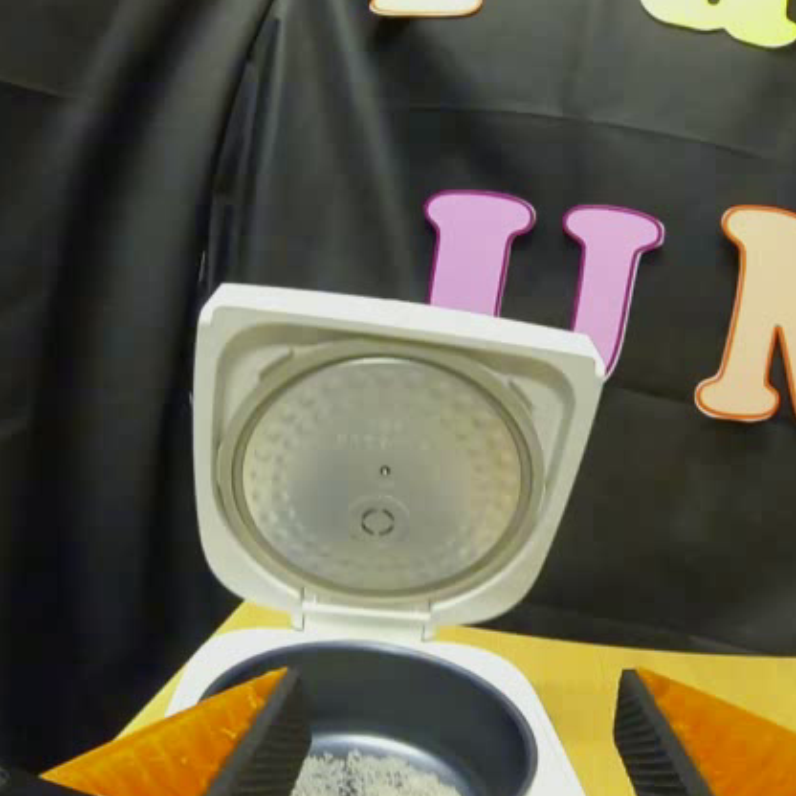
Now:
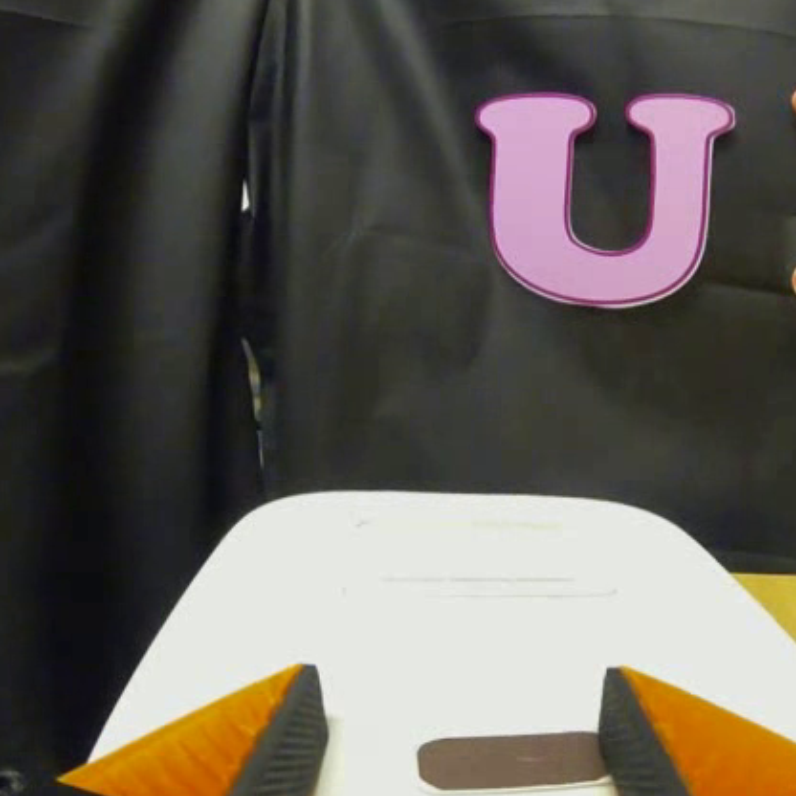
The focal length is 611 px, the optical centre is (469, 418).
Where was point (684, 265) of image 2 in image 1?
[596, 373]
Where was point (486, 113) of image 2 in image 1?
[435, 206]
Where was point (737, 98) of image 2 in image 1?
[669, 214]
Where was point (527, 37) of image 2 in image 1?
[482, 132]
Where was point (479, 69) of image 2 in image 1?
[434, 158]
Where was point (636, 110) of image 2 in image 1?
[572, 219]
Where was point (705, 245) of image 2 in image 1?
[618, 356]
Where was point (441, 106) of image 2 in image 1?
[394, 191]
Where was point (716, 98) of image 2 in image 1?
[649, 213]
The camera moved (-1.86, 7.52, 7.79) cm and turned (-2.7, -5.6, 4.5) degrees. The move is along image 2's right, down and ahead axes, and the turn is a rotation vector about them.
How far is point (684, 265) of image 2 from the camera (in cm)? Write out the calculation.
In image 1: (596, 373)
Lens distortion: too large to triangulate
Depth by eye ≈ 61.5 cm
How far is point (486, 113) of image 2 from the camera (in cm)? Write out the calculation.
In image 1: (435, 206)
Lens distortion: too large to triangulate
Depth by eye ≈ 63.3 cm
